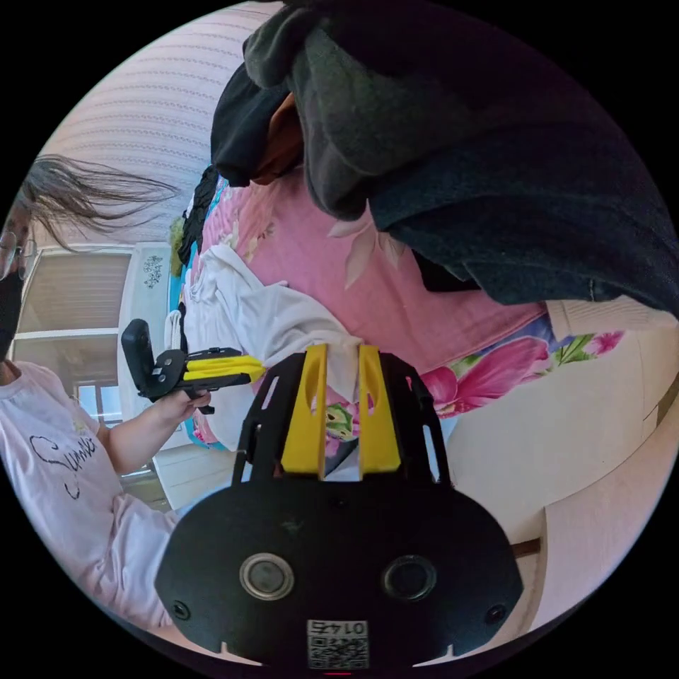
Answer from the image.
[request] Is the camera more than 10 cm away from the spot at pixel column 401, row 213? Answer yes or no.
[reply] no
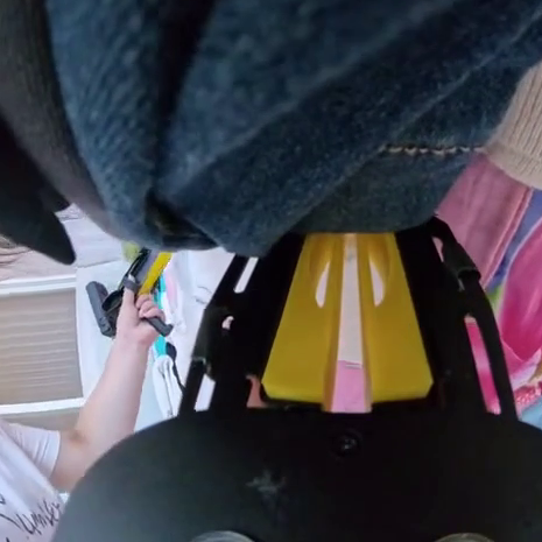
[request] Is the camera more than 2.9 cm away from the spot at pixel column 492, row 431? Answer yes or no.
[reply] yes
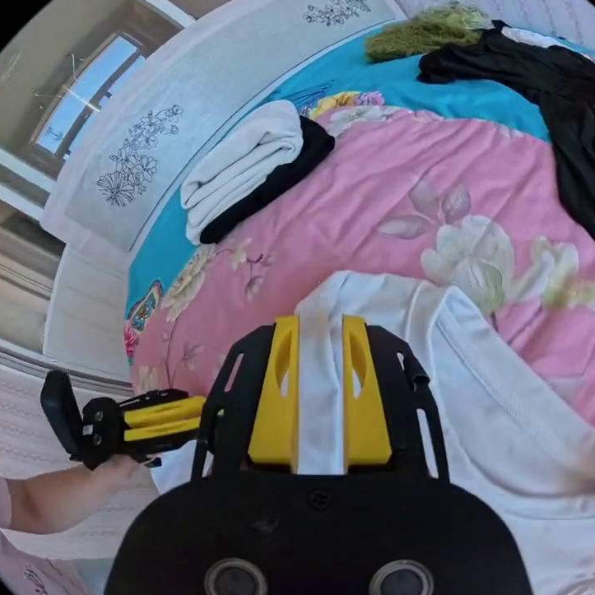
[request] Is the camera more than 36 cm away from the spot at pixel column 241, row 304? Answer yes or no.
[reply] no
